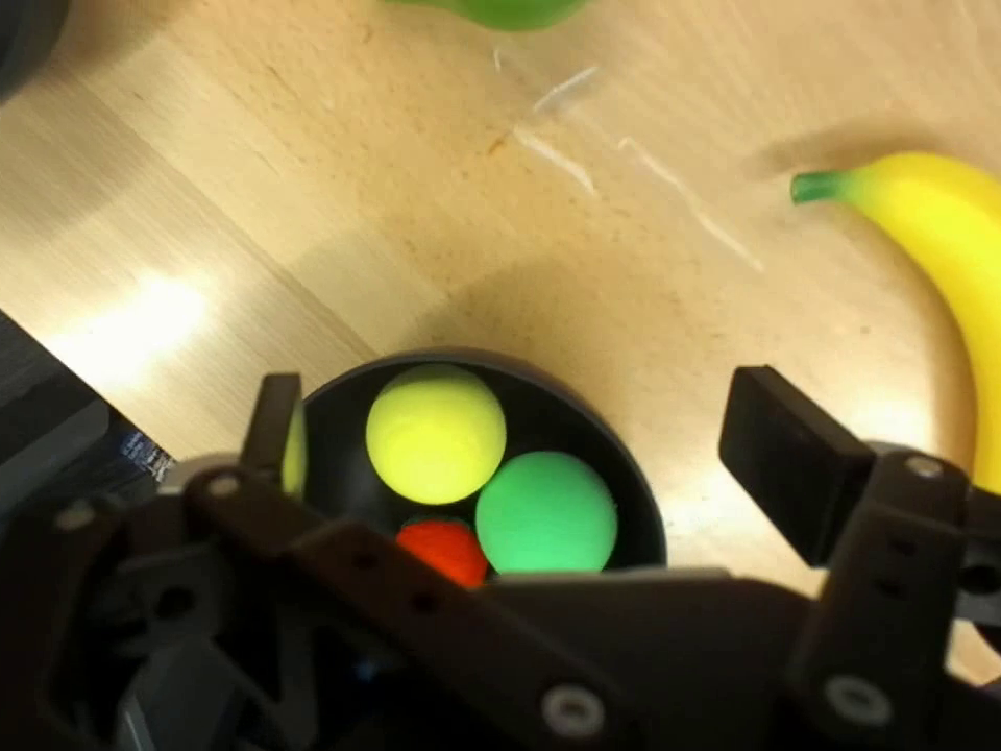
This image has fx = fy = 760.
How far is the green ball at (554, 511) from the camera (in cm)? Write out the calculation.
True span: about 5.8 cm
Opposite edges: (475, 513), (616, 510)
Span in pixels = sqrt((616 - 475)^2 + (513 - 510)^2) = 141 px
Depth = focal length * true span / span in pixels = 760 * 5.8 / 141 = 31.3 cm
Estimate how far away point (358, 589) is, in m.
0.086
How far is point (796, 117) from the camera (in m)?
0.287
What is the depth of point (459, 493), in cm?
31.1
